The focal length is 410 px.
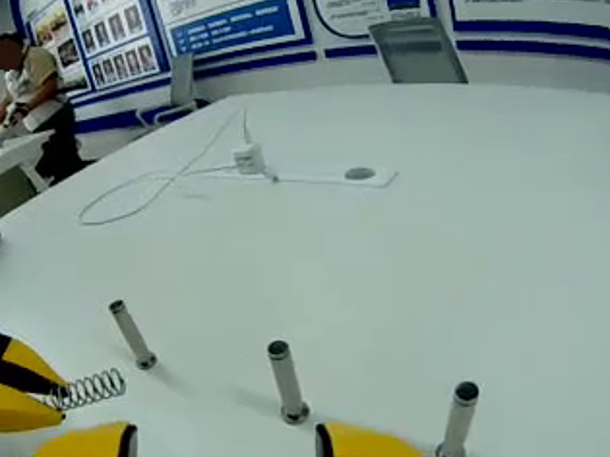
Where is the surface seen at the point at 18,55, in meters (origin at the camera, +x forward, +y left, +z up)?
(1.980, 1.793, 1.162)

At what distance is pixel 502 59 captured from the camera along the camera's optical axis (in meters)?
1.791

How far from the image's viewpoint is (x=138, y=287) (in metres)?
0.379

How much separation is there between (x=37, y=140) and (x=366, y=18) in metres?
1.974

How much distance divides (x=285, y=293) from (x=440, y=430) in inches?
6.91

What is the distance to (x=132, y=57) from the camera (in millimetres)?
2962

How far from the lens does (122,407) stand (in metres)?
0.243

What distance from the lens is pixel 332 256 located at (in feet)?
1.229

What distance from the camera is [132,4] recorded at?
2648 millimetres

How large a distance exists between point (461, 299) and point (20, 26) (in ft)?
17.022

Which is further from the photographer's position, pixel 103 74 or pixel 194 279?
pixel 103 74

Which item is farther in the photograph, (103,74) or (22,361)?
(103,74)

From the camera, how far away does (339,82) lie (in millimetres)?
2324

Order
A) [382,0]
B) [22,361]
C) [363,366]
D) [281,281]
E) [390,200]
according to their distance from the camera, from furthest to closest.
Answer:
[382,0]
[390,200]
[281,281]
[363,366]
[22,361]

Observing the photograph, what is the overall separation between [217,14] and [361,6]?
3.292 feet

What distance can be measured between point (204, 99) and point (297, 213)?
2.700 m

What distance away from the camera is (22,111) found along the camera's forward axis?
6.913 ft

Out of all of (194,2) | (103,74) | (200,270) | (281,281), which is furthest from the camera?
(103,74)

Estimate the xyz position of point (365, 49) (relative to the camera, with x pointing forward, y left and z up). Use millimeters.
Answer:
(2137, -371, 1001)

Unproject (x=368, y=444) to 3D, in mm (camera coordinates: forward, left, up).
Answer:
(88, -17, -51)

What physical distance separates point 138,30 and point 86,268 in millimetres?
3028

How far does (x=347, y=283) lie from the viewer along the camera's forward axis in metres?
0.334

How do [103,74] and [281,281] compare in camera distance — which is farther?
[103,74]
